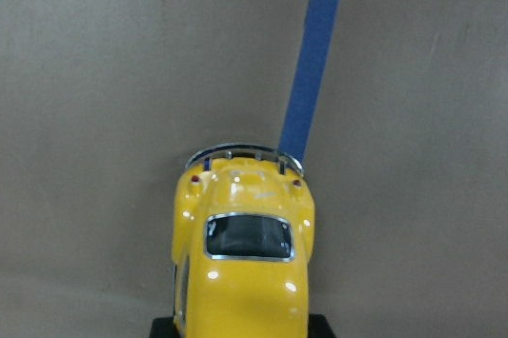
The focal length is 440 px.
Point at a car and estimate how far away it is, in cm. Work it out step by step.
Location: (244, 218)
Edge pixels: (174, 275), (307, 279)
Size in the image = sqrt((307 - 174)^2 + (279 - 275)^2) = 133 px
Physical size ≈ 4.3 cm
Depth = focal length * physical size / size in the image = 440 * 4.3 / 133 = 14.2 cm
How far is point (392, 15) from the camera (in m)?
0.161
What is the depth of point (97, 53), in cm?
16.1
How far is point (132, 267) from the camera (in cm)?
17.0
